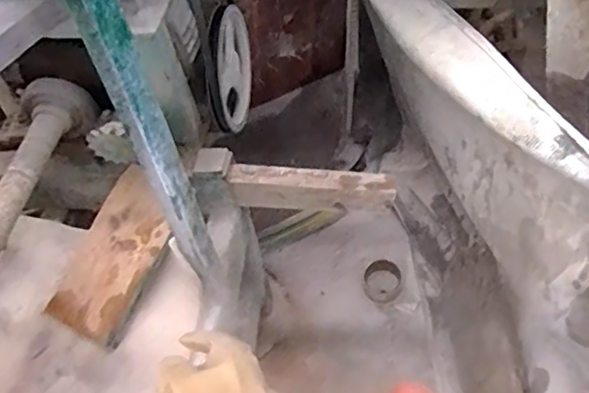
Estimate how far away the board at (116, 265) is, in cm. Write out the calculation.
Edges: (144, 175), (61, 323)
Physical size ≈ 24.9 cm
Size in pixels = √((144 - 61)² + (323 - 175)²) = 170 px
Focal length ≈ 570 px
Depth = focal length × physical size / size in pixels = 570 × 24.9 / 170 = 83.5 cm
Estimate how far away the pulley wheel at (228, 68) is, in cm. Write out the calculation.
Edges: (230, 3), (233, 133)
Physical size ≈ 21.6 cm
Size in pixels = √((233 - 230)² + (133 - 3)²) = 130 px
Depth = focal length × physical size / size in pixels = 570 × 21.6 / 130 = 94.7 cm
